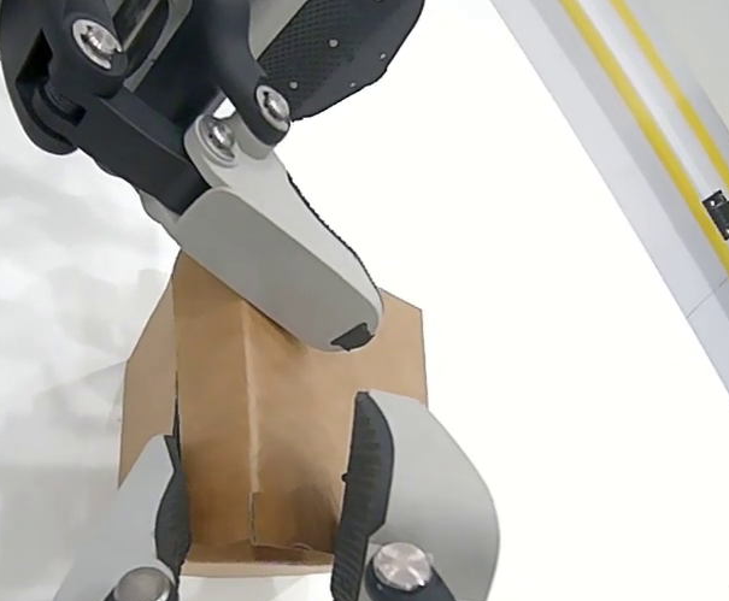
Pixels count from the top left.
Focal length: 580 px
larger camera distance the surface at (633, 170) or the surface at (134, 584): surface at (633, 170)
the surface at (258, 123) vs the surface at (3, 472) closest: surface at (258, 123)
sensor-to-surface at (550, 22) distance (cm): 193.6
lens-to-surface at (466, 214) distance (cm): 36.6
